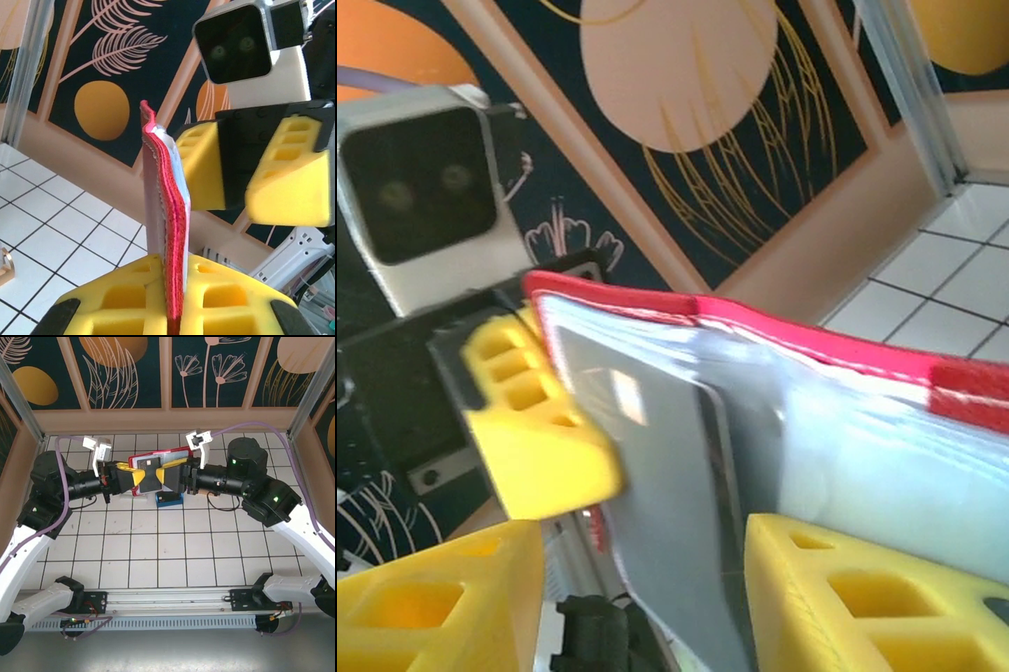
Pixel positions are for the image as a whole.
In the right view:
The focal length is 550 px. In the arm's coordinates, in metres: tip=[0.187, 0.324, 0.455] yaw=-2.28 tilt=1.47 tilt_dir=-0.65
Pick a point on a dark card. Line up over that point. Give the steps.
Dark card: at (672, 490)
Going straight down, the gripper lands at: (724, 619)
Offset right in the picture ≈ 0.001 m
Offset up in the picture ≈ 0.017 m
Picture right, in the arm's axes = (cos(yaw), sin(yaw)) = (cos(-2.28), sin(-2.28)) = (-0.651, -0.759)
Picture up, in the arm's axes = (-sin(yaw), cos(yaw)) = (0.759, -0.651)
Move = offset right × picture right + offset up × picture up = 0.001 × (-0.651, -0.759) + 0.017 × (0.759, -0.651) = (0.012, -0.012) m
New position = tip + move = (0.187, 0.324) + (0.012, -0.012) = (0.199, 0.312) m
Length of the move = √(0.012² + (-0.012)²) = 0.017 m
Lined up before the move (within 0.02 m)? 0.017 < 0.02, so yes
